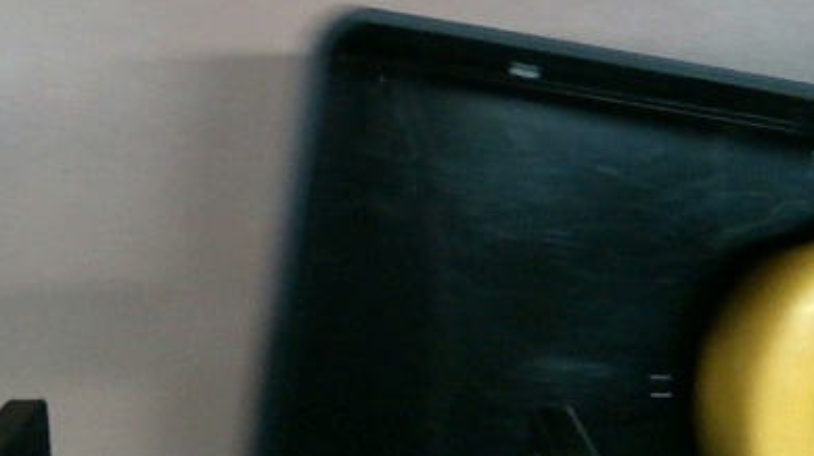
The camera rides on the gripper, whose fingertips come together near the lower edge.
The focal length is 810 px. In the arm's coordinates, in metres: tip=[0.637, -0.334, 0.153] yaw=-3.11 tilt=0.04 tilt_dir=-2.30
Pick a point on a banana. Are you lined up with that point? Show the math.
Banana: pixel (773, 352)
Spot straight below the gripper: (304, 276)
Gap right in the image ≈ 0.166 m
Gap up in the image ≈ -0.024 m
Image right, in the arm's axes = (cos(yaw), sin(yaw)) = (cos(-3.11), sin(-3.11)) = (-1.000, -0.032)
Image up, in the arm's axes = (-sin(yaw), cos(yaw)) = (0.032, -1.000)
Move = gap right × image right + gap up × image up = 0.166 × (-1.000, -0.032) + (-0.024) × (0.032, -1.000) = (-0.167, 0.019) m
Target = tip + move = (0.637, -0.334) + (-0.167, 0.019) = (0.470, -0.315) m
Length of the move = √((-0.167)² + 0.019²) = 0.168 m
Lined up (within 0.02 m)? 0.168 ≥ 0.02, so no
